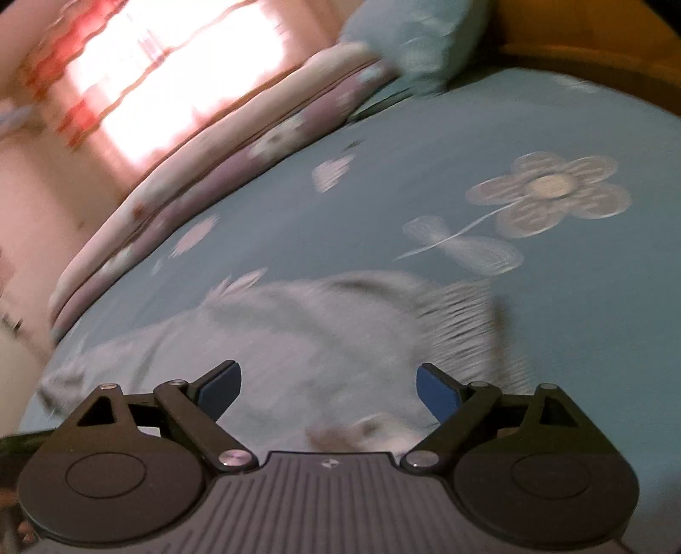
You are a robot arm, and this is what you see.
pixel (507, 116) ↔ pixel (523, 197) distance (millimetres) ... 227
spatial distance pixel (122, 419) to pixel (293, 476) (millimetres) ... 45
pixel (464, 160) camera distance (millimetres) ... 339
